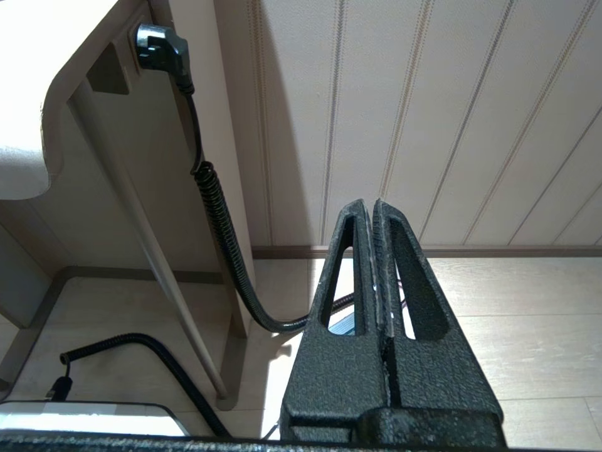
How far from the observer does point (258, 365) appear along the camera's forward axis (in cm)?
98.6

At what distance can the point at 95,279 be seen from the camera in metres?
1.156

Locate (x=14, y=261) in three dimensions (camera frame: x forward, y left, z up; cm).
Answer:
(104.2, 69.8, -8.6)

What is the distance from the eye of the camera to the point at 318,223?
1.059 m

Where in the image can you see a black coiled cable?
(217, 220)

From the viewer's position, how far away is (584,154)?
0.846 m

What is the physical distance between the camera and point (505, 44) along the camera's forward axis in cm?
63.8

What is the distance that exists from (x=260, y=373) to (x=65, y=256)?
0.617m

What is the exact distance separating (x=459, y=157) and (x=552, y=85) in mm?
220

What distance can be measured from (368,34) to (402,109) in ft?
0.558

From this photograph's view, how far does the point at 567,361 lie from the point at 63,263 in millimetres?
1369

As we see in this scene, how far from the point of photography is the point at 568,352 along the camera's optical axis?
39.01 inches

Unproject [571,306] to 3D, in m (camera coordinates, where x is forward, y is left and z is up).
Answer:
(1.063, -0.750, -0.222)

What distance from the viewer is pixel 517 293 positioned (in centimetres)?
109.1

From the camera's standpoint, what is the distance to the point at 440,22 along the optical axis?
60.9cm

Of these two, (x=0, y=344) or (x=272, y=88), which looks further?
(x=0, y=344)

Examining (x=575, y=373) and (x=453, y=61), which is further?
(x=575, y=373)

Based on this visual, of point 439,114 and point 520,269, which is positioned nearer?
point 439,114
